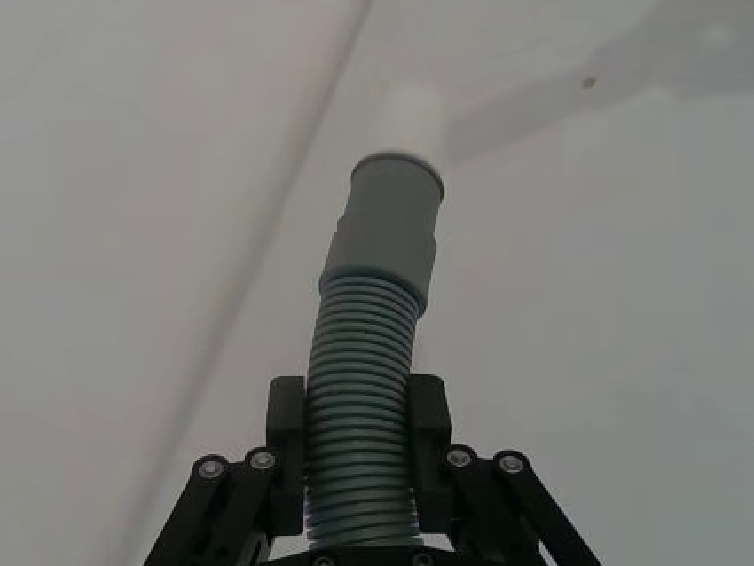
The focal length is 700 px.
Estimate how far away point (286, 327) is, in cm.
30.6
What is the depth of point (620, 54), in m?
0.287
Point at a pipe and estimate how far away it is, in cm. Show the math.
Position in the image: (364, 345)
Edges: (310, 348), (411, 354)
Apparent span = sqrt((411 - 310)**2 + (354 - 348)**2) = 101 px
Real span ~ 2.3 cm
Depth = focal length * real span / apparent span = 700 * 2.3 / 101 = 15.9 cm
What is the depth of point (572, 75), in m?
0.294
